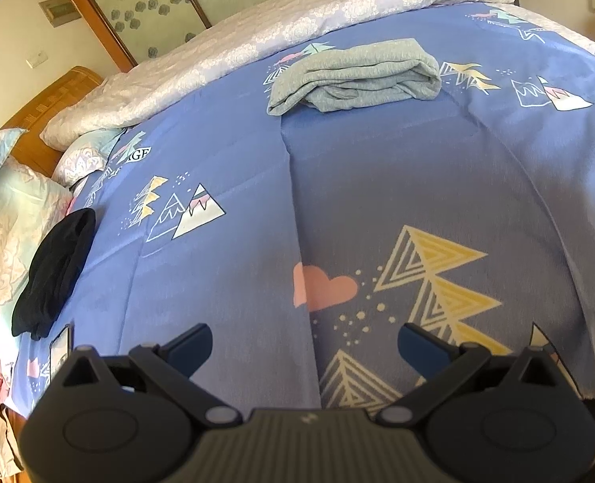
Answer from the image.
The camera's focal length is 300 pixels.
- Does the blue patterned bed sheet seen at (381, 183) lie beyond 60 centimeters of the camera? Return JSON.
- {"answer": false}
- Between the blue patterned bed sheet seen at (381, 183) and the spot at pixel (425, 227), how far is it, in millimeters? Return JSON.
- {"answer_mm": 74}
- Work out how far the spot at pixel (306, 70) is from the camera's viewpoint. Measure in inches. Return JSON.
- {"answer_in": 14.8}
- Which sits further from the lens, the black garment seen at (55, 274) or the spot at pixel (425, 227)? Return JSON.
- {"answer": "black garment seen at (55, 274)"}
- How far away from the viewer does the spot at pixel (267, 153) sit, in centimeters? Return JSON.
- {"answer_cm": 40.4}
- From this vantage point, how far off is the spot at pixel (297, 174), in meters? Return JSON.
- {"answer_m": 0.348}
